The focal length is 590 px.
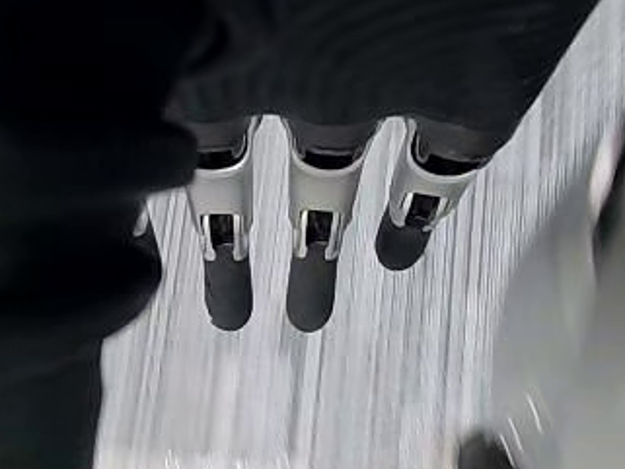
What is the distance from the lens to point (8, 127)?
47 millimetres

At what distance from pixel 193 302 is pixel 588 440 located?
55.4cm

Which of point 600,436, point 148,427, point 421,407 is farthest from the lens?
point 148,427

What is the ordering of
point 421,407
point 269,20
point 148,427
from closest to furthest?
point 269,20, point 421,407, point 148,427

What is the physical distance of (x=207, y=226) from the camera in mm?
138

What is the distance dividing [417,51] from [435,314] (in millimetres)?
491

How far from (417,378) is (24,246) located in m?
0.514

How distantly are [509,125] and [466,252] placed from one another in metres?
0.473

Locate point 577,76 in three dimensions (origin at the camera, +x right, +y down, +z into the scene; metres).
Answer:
(0.244, -0.141, 0.601)

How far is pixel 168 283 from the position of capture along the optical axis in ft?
2.190

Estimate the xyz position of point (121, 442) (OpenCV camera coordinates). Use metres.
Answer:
(-0.211, 0.227, 0.607)

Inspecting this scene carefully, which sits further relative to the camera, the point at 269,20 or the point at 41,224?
the point at 269,20

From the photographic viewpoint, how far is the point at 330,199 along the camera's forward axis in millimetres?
142

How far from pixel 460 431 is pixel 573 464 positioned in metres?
0.392

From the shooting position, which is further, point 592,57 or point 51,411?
point 592,57

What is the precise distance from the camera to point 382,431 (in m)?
0.522

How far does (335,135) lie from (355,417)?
46.4cm

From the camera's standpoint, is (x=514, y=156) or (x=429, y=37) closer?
(x=429, y=37)

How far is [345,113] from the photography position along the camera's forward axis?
9.5cm

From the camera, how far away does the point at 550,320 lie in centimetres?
16.5

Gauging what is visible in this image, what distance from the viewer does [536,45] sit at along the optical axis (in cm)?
8.5

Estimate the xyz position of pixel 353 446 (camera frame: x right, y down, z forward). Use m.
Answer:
(0.039, 0.197, 0.526)

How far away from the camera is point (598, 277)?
133 mm
